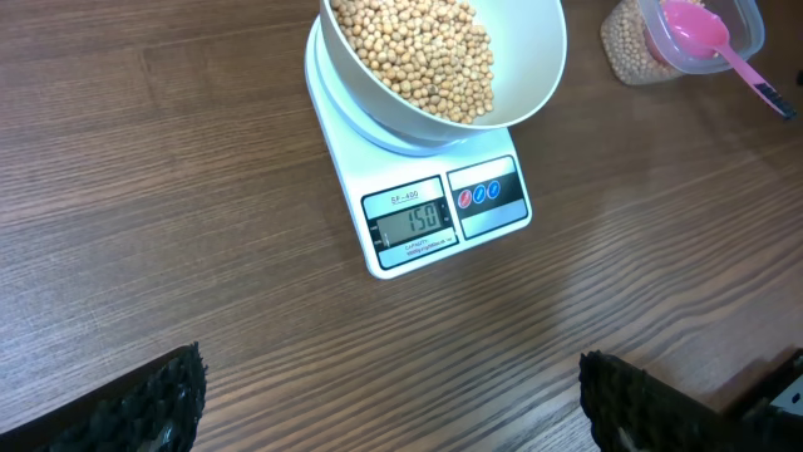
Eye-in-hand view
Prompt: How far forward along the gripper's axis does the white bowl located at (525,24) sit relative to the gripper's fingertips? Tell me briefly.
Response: Around 262 mm to go.

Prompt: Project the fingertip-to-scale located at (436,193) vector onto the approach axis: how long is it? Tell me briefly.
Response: The scale: 219 mm.

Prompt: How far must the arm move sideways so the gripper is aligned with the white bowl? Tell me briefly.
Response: Roughly 89 mm right for the white bowl.

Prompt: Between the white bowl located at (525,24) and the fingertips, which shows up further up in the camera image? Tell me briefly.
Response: In the camera image, the white bowl located at (525,24) appears further up.

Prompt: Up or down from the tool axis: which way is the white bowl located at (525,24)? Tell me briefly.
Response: Move up.

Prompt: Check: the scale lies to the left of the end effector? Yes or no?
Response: no

